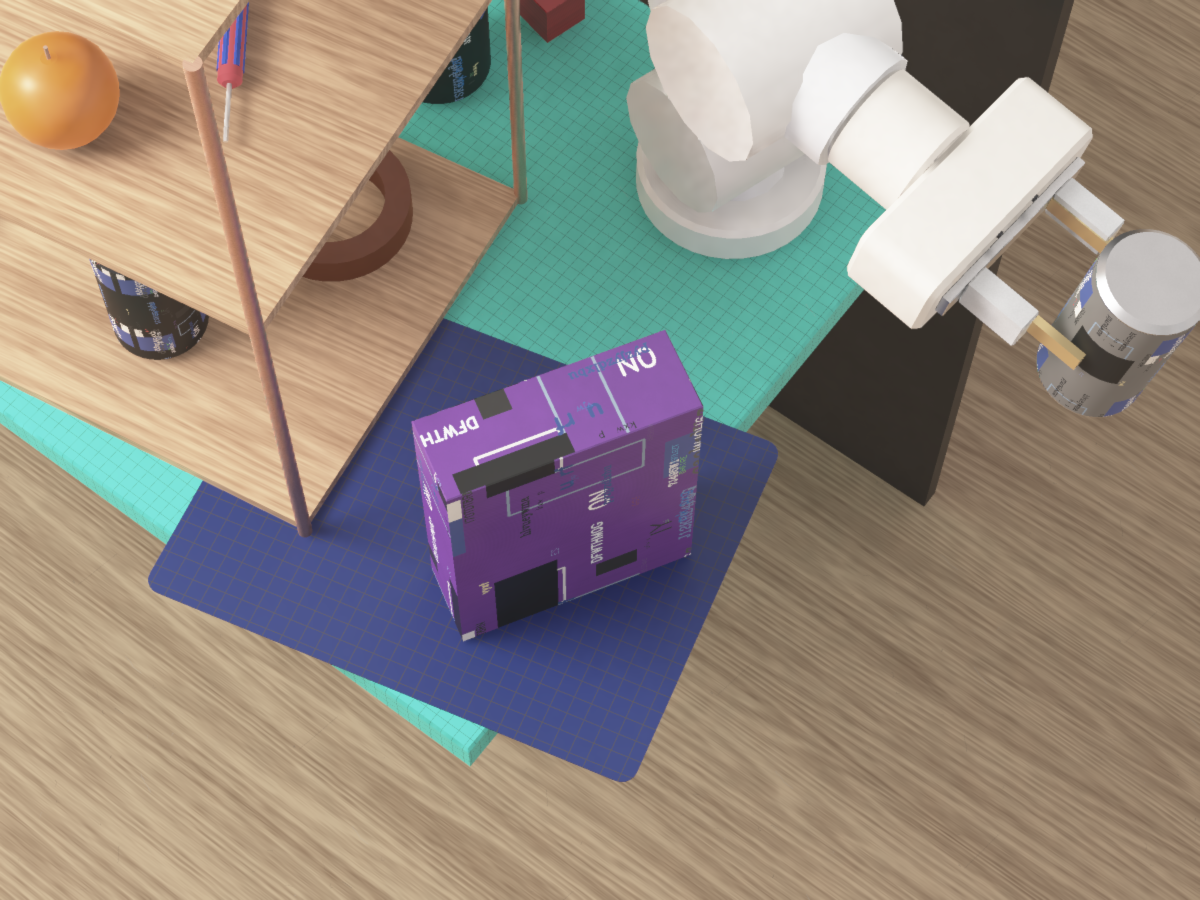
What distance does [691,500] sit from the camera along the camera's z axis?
1554 millimetres

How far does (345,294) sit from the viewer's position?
171.3 centimetres

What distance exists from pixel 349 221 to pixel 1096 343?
0.60 metres

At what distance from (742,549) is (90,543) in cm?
65.5

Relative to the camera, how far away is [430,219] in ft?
5.72

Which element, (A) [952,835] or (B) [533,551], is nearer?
(B) [533,551]

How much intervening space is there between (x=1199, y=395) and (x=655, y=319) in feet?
3.26

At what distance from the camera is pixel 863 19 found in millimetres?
1412

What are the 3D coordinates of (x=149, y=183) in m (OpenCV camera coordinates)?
(-0.269, -0.159, 1.448)

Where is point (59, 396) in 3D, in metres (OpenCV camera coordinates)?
(-0.373, -0.037, 1.675)

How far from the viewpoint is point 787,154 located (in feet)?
5.48

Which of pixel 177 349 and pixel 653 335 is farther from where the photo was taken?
pixel 177 349

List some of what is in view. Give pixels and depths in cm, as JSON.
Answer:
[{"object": "box", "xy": [560, 483], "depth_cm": 145.5}]

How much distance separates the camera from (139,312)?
5.330 feet

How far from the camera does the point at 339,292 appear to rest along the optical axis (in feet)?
5.62

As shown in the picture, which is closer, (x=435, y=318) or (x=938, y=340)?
(x=435, y=318)

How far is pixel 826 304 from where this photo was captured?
67.80 inches

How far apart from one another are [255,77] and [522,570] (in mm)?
350
